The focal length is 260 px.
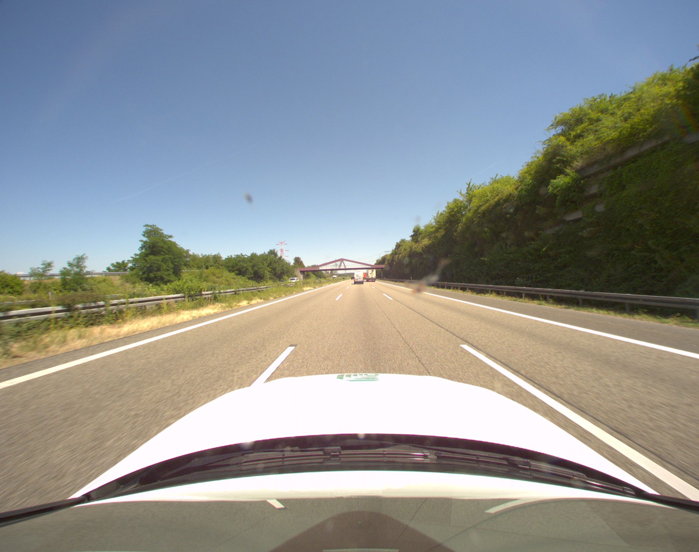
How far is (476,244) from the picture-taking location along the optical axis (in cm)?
2909

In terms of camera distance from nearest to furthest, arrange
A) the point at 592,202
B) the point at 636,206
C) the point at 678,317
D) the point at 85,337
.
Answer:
1. the point at 85,337
2. the point at 678,317
3. the point at 636,206
4. the point at 592,202

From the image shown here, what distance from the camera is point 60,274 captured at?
32585mm

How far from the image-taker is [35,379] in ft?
13.1

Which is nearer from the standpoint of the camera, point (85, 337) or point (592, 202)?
point (85, 337)

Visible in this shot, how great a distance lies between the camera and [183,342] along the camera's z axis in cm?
629

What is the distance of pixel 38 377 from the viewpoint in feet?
13.3

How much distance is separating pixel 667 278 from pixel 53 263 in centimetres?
5441

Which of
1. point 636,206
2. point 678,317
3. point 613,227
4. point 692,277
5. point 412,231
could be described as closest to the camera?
point 678,317

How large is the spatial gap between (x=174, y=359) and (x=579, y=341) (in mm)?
8436

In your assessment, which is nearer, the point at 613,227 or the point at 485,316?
the point at 485,316

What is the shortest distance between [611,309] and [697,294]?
94.0 inches

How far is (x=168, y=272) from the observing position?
45.6 m

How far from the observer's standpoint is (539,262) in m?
17.9

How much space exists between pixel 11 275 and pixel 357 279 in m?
46.7

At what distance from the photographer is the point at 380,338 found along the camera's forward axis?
631 cm

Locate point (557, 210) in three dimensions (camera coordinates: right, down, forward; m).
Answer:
(13.28, -4.16, 17.09)

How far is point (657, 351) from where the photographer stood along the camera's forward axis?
5.02 m

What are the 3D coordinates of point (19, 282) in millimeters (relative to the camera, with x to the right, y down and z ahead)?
(-38014, 919, 29719)

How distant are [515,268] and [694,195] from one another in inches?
414

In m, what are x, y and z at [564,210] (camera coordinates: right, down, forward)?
(13.06, -3.94, 16.24)

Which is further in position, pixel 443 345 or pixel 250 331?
pixel 250 331

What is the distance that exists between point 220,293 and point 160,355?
10693mm
